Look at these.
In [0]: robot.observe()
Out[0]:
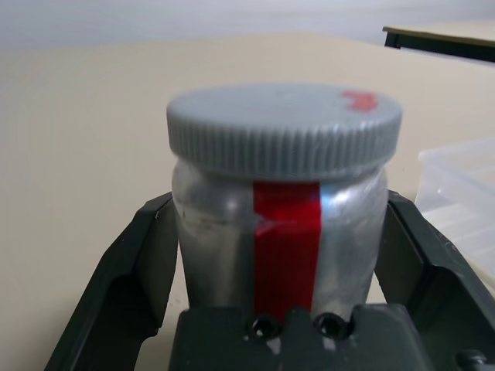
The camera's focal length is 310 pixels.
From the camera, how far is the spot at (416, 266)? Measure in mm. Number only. 79
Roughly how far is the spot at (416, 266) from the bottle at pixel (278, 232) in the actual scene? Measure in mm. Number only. 41
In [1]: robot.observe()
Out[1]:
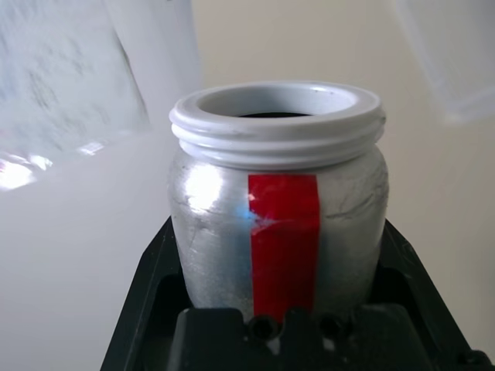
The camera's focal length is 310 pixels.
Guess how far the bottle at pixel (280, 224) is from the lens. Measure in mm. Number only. 61
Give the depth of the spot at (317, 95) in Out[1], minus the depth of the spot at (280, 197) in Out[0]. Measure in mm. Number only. 25
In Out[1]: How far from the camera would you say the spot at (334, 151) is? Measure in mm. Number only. 61
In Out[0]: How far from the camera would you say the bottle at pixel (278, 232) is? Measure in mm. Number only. 67
